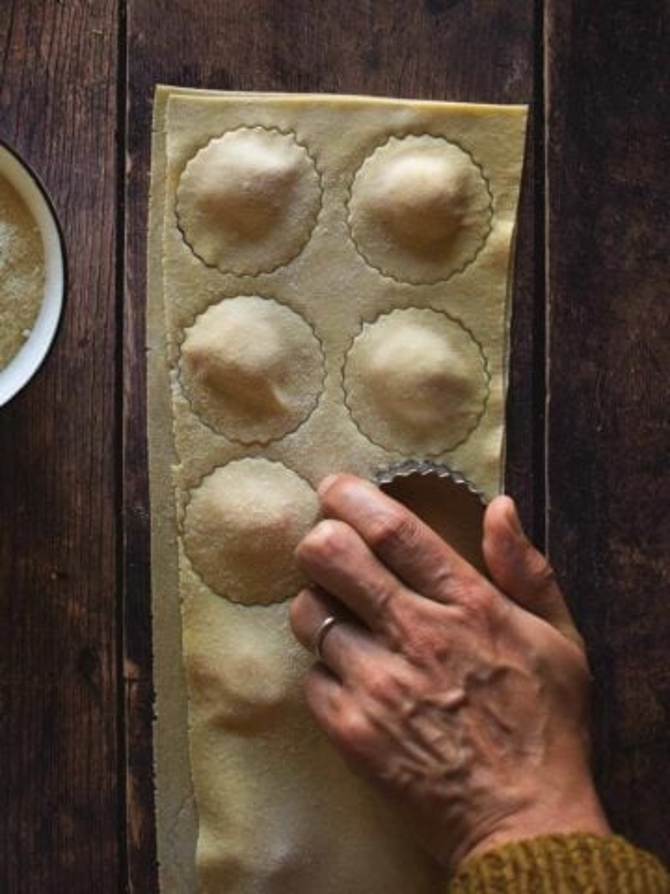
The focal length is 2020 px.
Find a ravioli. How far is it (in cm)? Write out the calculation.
Pixel: (419, 209)
Opposite edges: (417, 282), (421, 136)
Apparent span = √((421 - 417)² + (282 - 136)²) = 146 px
Real span ≈ 6.0 cm
Distance = focal length × real span / apparent span = 2020 × 6.0 / 146 = 83.0 cm
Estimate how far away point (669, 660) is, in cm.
83.7
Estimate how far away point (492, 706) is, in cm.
79.8
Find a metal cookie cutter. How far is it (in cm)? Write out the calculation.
Pixel: (440, 503)
Opposite edges: (388, 466), (486, 572)
Apparent span = √((486 - 388)² + (572 - 466)²) = 144 px
Real span ≈ 5.9 cm
Distance = focal length × real span / apparent span = 2020 × 5.9 / 144 = 82.8 cm
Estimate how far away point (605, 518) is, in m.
0.84
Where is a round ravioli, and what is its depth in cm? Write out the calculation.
Pixel: (252, 369)
Opposite edges: (209, 308), (293, 429)
Apparent span = √((293 - 209)² + (429 - 308)²) = 147 px
Real span ≈ 6.1 cm
Distance = focal length × real span / apparent span = 2020 × 6.1 / 147 = 83.8 cm
